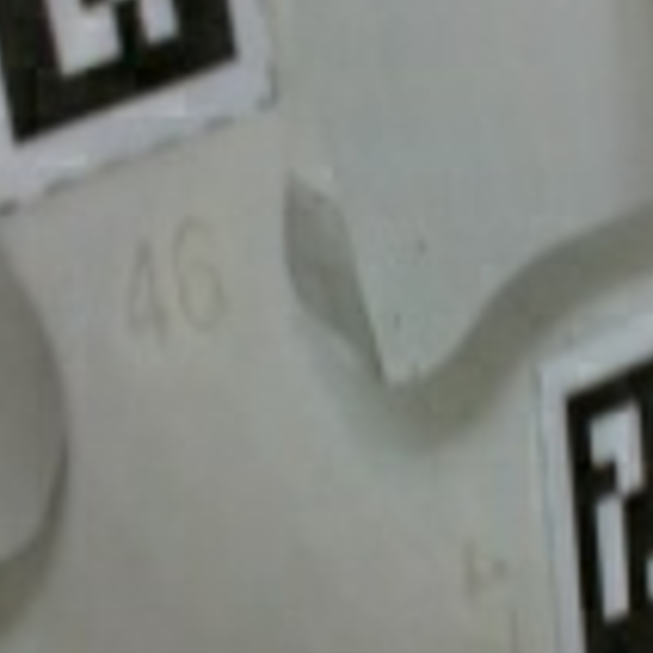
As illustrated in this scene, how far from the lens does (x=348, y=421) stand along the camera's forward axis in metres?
0.095

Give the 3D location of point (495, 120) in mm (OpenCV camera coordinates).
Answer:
(35, -24, 202)

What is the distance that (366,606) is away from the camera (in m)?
0.098

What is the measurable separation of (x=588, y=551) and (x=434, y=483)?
17 millimetres

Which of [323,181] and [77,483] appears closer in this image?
[77,483]

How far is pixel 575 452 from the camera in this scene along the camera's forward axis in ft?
0.321

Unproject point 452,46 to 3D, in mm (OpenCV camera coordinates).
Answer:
(26, -32, 198)

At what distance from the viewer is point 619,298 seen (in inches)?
3.77

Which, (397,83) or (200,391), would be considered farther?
(397,83)

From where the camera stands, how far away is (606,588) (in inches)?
3.97

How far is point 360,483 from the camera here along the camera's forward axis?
0.096 metres

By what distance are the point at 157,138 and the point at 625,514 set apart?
5.2 centimetres

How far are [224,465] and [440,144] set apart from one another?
0.116 metres

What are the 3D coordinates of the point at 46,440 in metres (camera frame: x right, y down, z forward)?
(-0.058, 0.013, 0.205)

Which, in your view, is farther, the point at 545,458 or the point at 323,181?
the point at 323,181

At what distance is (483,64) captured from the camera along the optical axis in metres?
0.199

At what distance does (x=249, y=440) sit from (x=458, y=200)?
0.117m

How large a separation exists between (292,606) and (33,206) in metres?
0.033

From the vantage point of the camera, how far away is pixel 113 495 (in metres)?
0.094

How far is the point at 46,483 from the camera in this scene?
0.207 m
